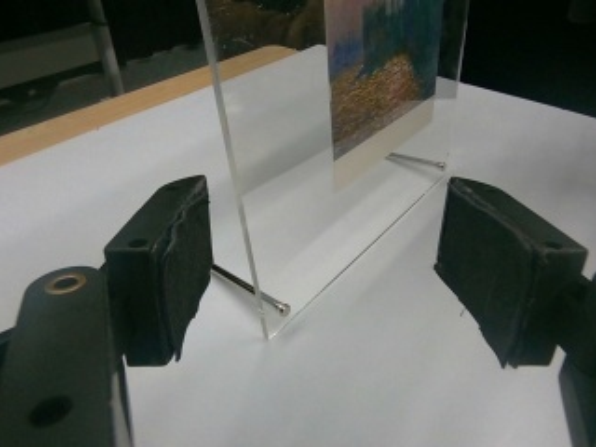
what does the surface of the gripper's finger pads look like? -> the pads are dark and rough, with ragged edges.
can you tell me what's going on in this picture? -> a gripper with two dark fingers is open around a clear upright panel holding a colorful picture, standing on a white tabletop.
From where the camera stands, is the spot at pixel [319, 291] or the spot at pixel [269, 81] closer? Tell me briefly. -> Looks like the spot at pixel [269, 81].
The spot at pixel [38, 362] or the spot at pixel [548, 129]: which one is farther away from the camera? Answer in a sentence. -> My answer is the spot at pixel [548, 129].
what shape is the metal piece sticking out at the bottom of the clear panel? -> a thin, straight rod
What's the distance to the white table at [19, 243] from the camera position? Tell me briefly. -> Approximately 29.3 cm.
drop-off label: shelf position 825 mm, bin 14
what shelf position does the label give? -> 825 mm
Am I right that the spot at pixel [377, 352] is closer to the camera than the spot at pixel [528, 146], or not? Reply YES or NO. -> YES
